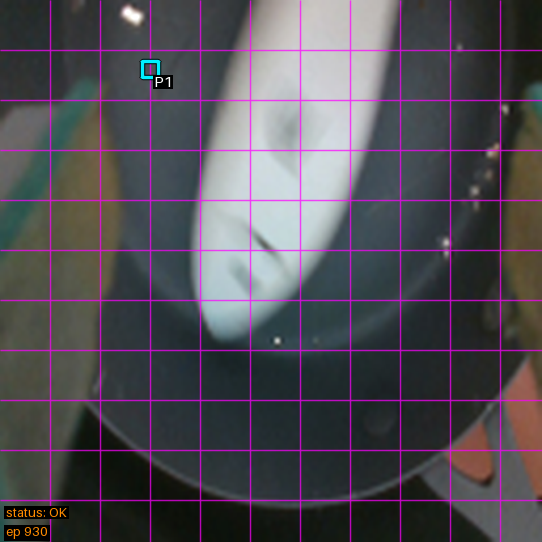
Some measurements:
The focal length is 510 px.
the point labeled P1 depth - 168 millimeters
